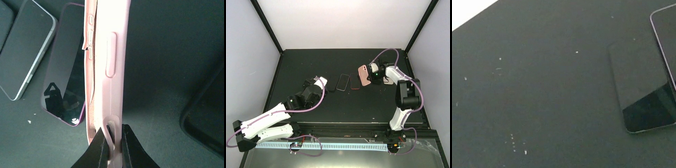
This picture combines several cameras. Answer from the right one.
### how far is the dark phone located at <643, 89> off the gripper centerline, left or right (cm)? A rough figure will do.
11 centimeters right, more or less.

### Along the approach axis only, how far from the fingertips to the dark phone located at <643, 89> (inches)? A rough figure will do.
9 inches or so.

